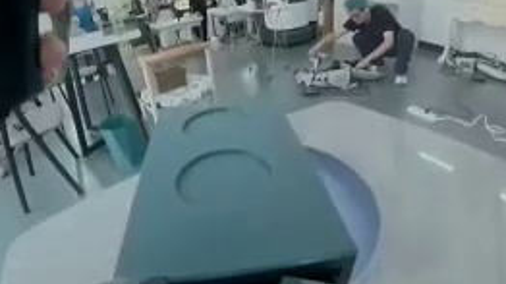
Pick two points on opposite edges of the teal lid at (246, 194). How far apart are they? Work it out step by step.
Real span ≈ 15.2 cm
Edges: (134, 197), (329, 193)
Span in the image = √((329 - 134)² + (197 - 193)²) = 195 px
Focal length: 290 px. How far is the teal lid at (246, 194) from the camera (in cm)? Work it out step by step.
Distance from the camera = focal length · real span / span in the image = 290 · 15.2 / 195 = 22.6 cm
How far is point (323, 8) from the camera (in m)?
4.14
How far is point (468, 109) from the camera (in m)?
1.94
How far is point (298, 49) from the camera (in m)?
3.95
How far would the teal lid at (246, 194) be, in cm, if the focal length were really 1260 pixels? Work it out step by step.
Distance from the camera = focal length · real span / span in the image = 1260 · 15.2 / 195 = 98.2 cm
